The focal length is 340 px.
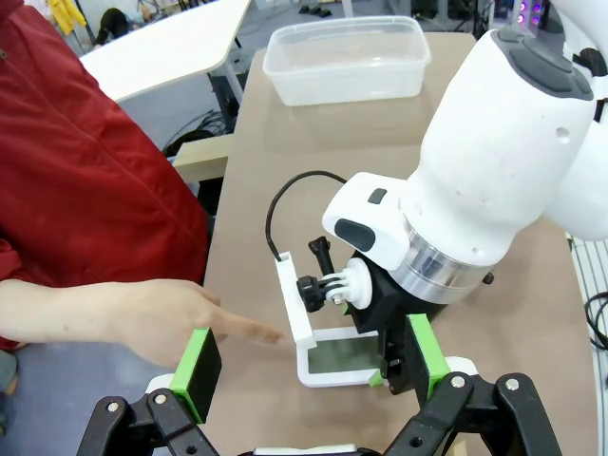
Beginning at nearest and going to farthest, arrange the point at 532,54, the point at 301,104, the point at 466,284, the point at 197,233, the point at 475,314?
1. the point at 532,54
2. the point at 466,284
3. the point at 475,314
4. the point at 301,104
5. the point at 197,233

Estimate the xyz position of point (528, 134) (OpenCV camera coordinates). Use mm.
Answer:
(106, -48, 137)

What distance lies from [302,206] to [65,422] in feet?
6.214

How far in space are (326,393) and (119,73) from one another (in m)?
1.234

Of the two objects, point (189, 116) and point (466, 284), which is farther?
point (189, 116)

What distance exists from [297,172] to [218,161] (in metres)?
1.162

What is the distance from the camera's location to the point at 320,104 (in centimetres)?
68.4

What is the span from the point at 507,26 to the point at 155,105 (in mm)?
2830

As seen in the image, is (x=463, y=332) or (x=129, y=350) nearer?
(x=463, y=332)

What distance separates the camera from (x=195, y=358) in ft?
0.390

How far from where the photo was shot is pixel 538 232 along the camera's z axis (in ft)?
1.537

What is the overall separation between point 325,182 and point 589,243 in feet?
1.903

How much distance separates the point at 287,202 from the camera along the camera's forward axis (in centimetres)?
58.2

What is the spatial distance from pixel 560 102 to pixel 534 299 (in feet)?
1.307

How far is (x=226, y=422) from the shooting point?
423mm

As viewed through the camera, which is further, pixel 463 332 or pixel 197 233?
pixel 197 233

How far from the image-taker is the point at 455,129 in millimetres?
163

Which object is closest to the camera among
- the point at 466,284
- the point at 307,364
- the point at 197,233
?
the point at 466,284

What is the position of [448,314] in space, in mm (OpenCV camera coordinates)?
(195, 111, 441)

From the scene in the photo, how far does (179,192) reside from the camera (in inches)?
27.42

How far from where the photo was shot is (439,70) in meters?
0.689

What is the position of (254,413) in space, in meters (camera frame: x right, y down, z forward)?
(-0.073, 0.245, 0.424)

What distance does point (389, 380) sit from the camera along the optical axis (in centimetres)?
30.8
